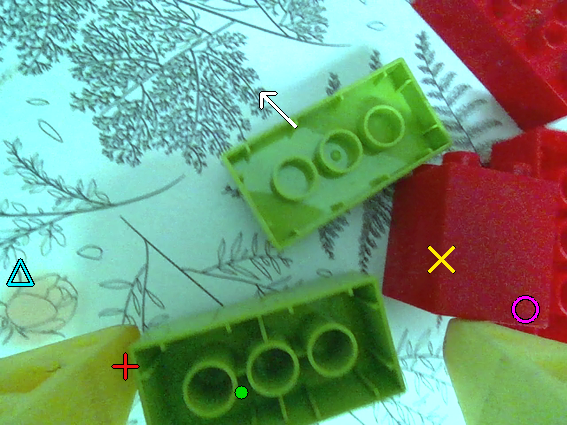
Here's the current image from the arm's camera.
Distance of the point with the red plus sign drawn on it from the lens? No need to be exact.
It's roughly 8cm from the lens.
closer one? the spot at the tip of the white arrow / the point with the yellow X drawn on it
The point with the yellow X drawn on it sits closer.
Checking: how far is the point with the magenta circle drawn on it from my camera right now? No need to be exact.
9cm.
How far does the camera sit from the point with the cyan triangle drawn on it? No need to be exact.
About 10cm.
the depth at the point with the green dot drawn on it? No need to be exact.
It's roughly 9cm from the lens.
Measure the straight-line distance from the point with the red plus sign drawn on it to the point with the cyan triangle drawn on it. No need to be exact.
They're about 5cm apart.
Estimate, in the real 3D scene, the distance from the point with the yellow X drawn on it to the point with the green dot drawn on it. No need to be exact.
6cm or so.
